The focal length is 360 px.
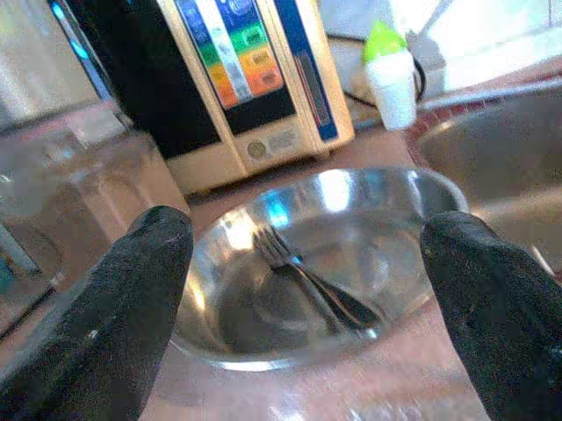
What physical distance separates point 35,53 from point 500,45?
1.655 feet

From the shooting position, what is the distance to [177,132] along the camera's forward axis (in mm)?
381

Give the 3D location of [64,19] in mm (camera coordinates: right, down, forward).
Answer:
(-221, -190, 348)

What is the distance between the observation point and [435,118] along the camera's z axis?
407mm

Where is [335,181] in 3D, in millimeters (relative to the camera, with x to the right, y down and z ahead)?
(37, -22, 271)

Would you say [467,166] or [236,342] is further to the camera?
[467,166]

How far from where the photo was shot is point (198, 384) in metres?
0.181

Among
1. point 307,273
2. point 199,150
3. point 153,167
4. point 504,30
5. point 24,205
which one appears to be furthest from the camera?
point 504,30

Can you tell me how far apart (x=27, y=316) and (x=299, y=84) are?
332 millimetres

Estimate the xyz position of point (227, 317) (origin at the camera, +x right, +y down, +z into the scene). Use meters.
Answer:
(-0.035, 0.064, 0.211)

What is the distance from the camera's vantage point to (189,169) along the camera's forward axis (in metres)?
0.399

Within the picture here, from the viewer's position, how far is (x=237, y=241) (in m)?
0.259

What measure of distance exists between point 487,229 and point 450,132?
0.352 meters

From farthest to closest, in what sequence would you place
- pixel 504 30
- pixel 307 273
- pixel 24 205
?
1. pixel 504 30
2. pixel 24 205
3. pixel 307 273

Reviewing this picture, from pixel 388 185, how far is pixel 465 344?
0.172m

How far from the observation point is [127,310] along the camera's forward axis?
64 mm

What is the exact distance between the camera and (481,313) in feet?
0.240

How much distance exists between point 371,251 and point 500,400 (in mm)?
160

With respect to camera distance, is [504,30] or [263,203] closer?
[263,203]

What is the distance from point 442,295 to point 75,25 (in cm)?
41.5

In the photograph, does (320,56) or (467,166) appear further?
(467,166)

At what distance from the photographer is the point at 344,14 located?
45.4cm

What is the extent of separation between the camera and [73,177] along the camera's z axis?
0.263 metres
